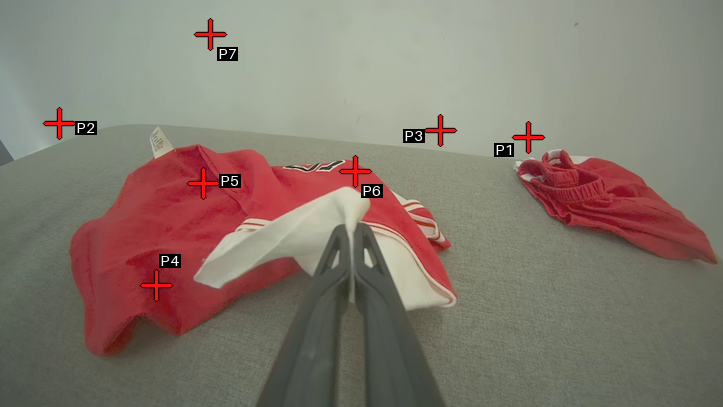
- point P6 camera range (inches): 10.0
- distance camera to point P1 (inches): 22.3
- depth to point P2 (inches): 32.8
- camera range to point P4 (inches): 7.3
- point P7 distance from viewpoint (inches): 23.5
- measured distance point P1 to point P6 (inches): 19.4
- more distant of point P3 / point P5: point P3
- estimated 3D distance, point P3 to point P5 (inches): 19.4
